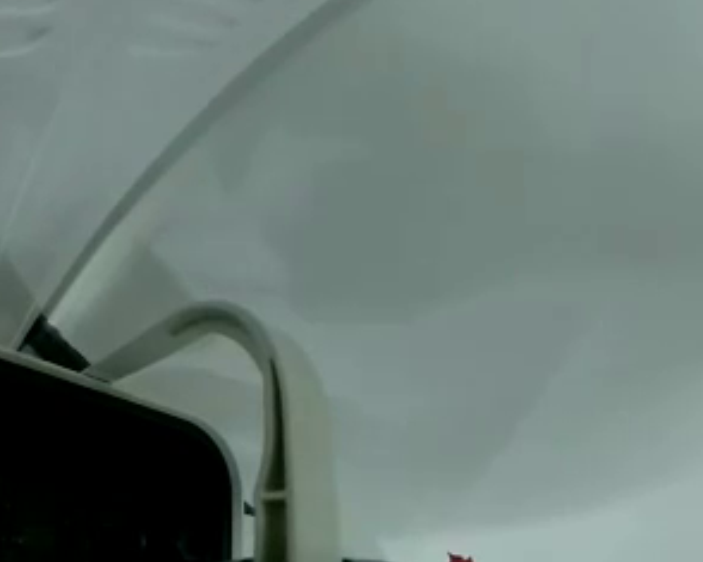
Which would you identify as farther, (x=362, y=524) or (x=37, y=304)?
(x=362, y=524)

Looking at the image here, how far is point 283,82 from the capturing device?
0.218 metres

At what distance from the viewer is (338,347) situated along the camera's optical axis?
30.8 cm

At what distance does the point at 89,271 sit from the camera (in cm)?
32.5

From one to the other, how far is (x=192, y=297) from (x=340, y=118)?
201mm

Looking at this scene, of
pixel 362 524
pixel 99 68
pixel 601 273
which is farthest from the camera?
pixel 362 524

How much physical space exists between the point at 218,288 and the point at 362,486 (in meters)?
0.302

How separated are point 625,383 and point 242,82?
0.352m

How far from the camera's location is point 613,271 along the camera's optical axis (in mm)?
230

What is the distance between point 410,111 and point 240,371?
28.0 cm

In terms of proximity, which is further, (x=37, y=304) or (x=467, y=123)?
(x=37, y=304)

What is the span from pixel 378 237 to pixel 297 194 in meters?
0.063

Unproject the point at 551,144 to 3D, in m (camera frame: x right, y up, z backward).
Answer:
(0.116, 0.083, -0.207)

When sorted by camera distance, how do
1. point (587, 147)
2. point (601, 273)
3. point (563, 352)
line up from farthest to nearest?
point (563, 352) > point (601, 273) > point (587, 147)

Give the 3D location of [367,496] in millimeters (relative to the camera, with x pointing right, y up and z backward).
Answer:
(28, -275, -413)

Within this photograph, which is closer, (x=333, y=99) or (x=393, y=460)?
(x=333, y=99)

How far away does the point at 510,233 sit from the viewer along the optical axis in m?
0.236

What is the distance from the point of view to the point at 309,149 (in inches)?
9.30

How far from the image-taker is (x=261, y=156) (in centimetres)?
24.4

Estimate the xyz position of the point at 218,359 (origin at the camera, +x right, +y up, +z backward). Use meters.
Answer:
(-0.137, -0.078, -0.349)

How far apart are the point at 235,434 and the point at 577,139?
45.0 cm

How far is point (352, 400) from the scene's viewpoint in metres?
0.334

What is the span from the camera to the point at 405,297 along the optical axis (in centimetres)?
27.3
